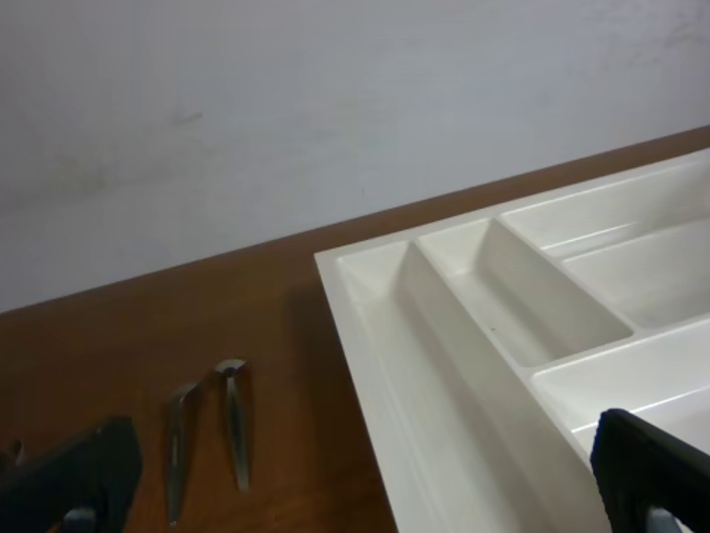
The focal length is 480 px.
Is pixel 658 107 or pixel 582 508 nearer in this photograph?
pixel 582 508

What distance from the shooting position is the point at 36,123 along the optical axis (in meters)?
0.519

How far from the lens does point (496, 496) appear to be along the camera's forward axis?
0.870 ft

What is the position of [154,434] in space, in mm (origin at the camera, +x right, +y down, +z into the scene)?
(-149, 125, 360)

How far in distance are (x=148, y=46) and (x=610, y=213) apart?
0.509 meters

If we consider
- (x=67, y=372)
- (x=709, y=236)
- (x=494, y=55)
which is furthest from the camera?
(x=494, y=55)

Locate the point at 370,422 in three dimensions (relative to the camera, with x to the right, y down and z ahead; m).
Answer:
(0.009, 0.086, 0.264)

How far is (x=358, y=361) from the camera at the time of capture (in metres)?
0.310

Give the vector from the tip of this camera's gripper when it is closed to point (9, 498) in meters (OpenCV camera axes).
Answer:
(-0.048, -0.003, -0.031)

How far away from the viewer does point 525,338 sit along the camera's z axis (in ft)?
1.227

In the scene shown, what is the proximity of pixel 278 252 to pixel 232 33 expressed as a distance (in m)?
0.249

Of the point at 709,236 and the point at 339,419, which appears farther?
the point at 709,236

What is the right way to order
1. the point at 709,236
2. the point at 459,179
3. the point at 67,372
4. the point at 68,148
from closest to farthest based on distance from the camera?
the point at 709,236, the point at 67,372, the point at 68,148, the point at 459,179

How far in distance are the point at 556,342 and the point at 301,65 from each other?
1.335ft

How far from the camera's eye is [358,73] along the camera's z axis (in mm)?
568

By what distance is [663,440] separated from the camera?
0.075 meters

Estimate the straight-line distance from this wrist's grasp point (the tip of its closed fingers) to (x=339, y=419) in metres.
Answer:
0.254

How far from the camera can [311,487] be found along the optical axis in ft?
0.963

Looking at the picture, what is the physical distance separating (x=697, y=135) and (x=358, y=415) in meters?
0.660

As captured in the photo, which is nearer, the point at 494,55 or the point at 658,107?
the point at 494,55

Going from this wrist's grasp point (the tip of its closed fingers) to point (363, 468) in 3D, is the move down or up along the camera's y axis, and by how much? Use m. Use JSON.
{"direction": "down", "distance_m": 0.092}

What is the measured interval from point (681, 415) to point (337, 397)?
0.730 feet

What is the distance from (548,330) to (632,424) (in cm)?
30.8

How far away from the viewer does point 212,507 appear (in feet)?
0.967

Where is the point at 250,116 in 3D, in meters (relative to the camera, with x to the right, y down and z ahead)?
(-0.121, -0.175, 0.562)

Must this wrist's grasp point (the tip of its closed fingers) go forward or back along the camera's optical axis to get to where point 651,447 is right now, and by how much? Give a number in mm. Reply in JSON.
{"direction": "back", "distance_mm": 20}

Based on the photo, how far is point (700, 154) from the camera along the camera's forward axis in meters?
0.484
